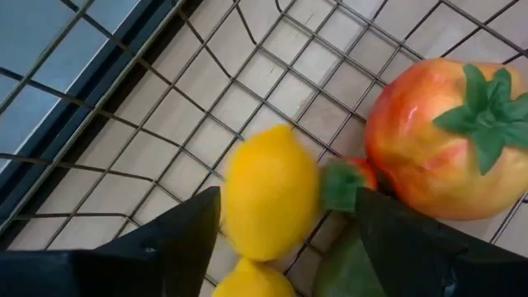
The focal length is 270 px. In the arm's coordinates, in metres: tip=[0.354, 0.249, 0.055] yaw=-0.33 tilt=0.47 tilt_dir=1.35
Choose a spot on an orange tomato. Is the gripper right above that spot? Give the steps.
Orange tomato: pixel (441, 140)
Spot straight below the gripper: (290, 196)
Error right in the picture ≈ 0.062 m
Error up in the picture ≈ 0.022 m
Picture right, in the arm's axes = (cos(yaw), sin(yaw)) = (cos(-0.33), sin(-0.33)) = (0.946, -0.324)
Picture up, in the arm's axes = (-sin(yaw), cos(yaw)) = (0.324, 0.946)
Move = error right × picture right + error up × picture up = 0.062 × (0.946, -0.324) + 0.022 × (0.324, 0.946) = (0.066, 0.001) m
New position = tip + move = (0.354, 0.249) + (0.066, 0.001) = (0.420, 0.250) m
Distance to move = √(0.066² + 0.001²) = 0.066 m
Lined up (within 0.02 m)? 0.066 ≥ 0.02, so no
